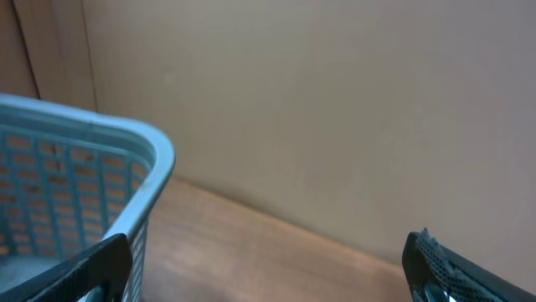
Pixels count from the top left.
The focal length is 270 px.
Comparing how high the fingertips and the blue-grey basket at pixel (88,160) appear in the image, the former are lower.
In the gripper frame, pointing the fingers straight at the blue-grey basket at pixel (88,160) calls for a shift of 209 mm left and 75 mm down.
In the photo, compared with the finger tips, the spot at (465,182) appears higher.
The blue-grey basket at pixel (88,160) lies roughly 302 mm from the fingertips.
